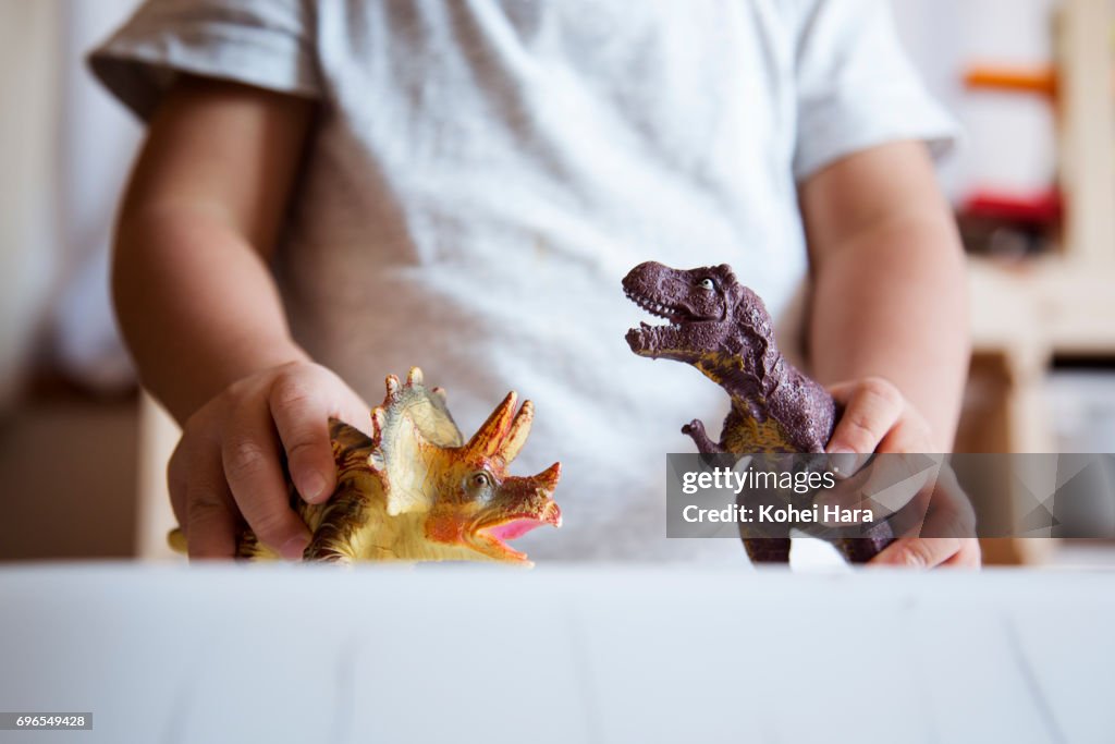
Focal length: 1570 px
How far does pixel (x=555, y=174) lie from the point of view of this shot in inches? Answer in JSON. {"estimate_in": 29.8}
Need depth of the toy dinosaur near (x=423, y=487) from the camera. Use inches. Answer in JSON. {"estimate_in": 21.2}
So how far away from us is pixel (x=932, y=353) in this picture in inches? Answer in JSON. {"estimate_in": 27.6}
